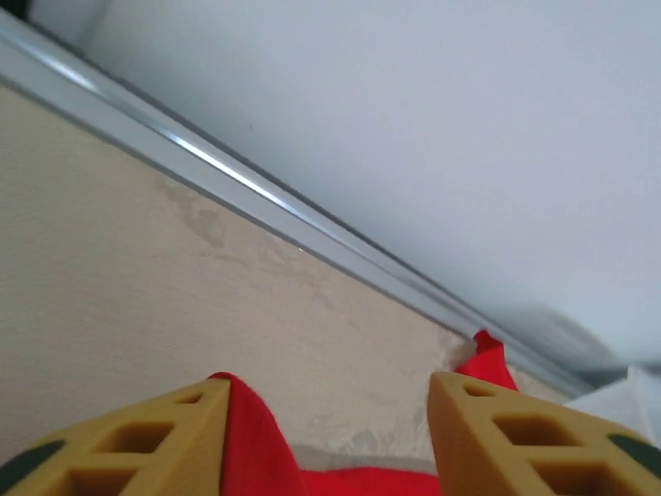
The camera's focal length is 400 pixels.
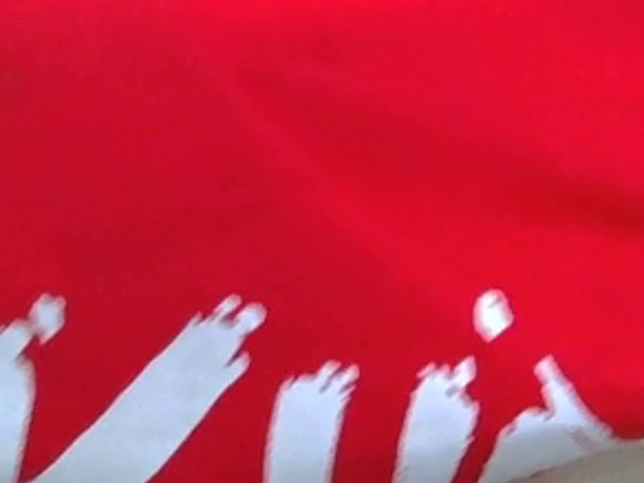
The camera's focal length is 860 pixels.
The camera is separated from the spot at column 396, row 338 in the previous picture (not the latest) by fourteen inches.
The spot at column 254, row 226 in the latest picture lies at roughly five inches from the camera.
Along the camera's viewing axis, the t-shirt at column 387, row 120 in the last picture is five inches out.
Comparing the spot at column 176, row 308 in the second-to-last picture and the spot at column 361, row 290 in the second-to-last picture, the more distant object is the spot at column 361, row 290 in the second-to-last picture.
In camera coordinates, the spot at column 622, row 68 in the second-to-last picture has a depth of ten inches.
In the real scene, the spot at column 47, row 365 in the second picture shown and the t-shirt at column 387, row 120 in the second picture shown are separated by two inches, point to point.
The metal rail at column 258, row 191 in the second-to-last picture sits twelve inches from the camera.
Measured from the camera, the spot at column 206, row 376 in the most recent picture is four inches away.
